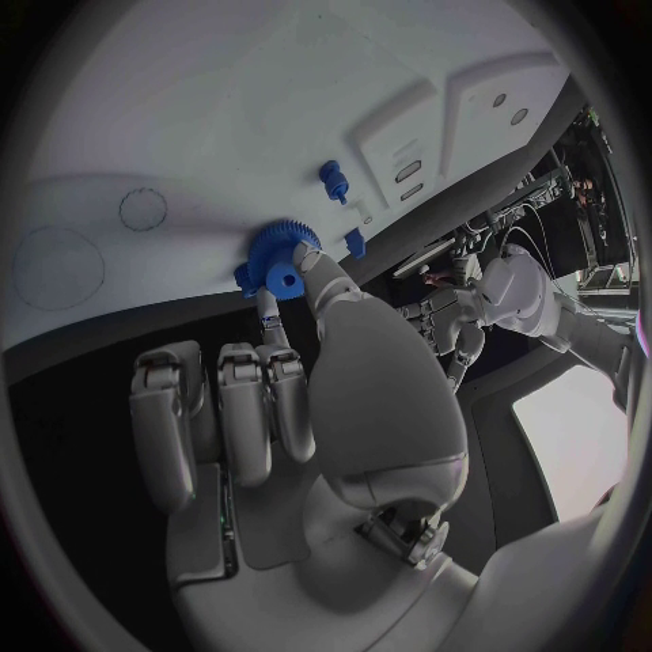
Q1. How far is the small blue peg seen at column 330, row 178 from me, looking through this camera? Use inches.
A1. 3.8

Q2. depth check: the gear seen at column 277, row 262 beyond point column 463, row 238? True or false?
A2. False

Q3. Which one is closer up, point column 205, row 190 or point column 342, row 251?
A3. point column 205, row 190

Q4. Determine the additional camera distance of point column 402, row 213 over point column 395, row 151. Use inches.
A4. 4.7

